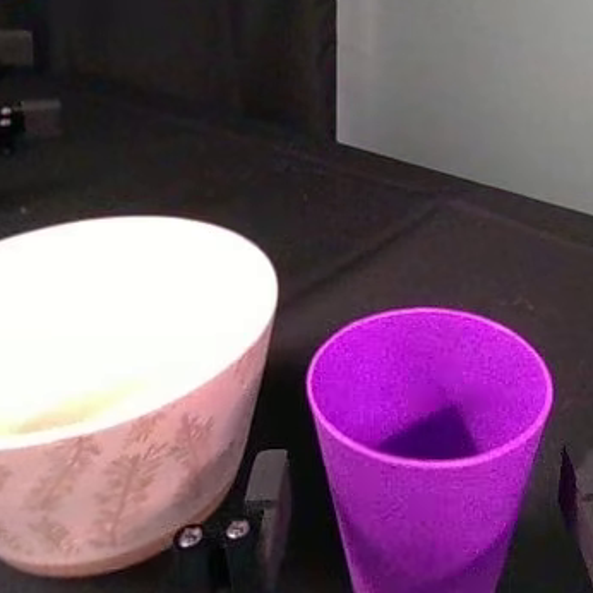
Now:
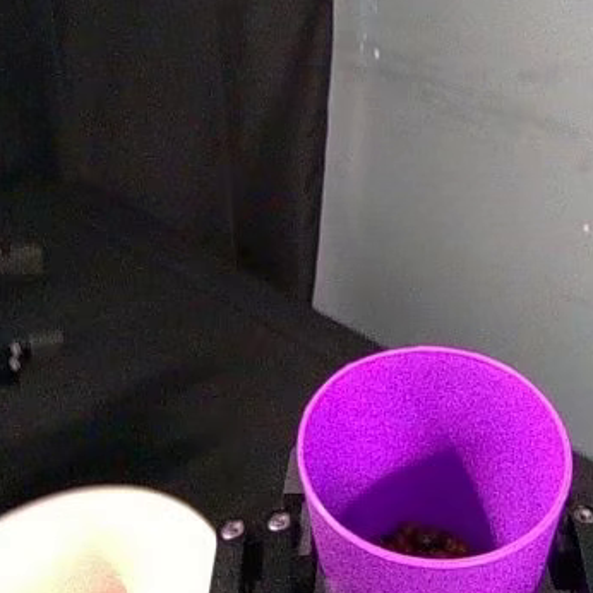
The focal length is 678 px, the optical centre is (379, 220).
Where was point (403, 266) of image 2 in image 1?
[428, 143]
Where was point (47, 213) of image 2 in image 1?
[42, 91]
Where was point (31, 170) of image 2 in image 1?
hidden
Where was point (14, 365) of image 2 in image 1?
[5, 123]
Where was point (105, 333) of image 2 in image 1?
[112, 171]
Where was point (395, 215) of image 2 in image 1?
[415, 86]
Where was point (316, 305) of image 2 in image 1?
hidden
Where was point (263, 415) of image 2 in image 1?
[295, 222]
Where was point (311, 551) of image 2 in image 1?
on the gripper
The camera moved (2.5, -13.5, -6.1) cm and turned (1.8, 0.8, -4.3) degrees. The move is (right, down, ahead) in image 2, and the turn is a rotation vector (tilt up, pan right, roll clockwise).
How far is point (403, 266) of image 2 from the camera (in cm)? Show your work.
Same point in image 1: (428, 143)
Lens distortion: small
Without the rotation = (428, 143) rotated by (-1.8, -0.8, 4.3) degrees = (423, 168)
Parallax in y = 168 - 266 = -98 px
Pixels from centre = 168 - 220 = -52 px
Depth = (focal length * move down - pixels from centre * move ahead) / parallax = (678 * (-13.5) - (-52) * (-6.1)) / (-98) = (-9153 - 317.2) / (-98) = -9470.2 / (-98) = 96.6 cm
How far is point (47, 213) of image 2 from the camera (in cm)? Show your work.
Same point in image 1: (42, 91)
Lens distortion: small
Without the rotation = (42, 91) rotated by (-1.8, -0.8, 4.3) degrees = (42, 87)
Parallax in y = 87 - 213 = -126 px
Pixels from centre = 87 - 220 = -133 px
Depth = (focal length * move down - pixels from centre * move ahead) / parallax = (678 * (-13.5) - (-133) * (-6.1)) / (-126) = (-9153 - 811.3) / (-126) = -9964.3 / (-126) = 79.1 cm
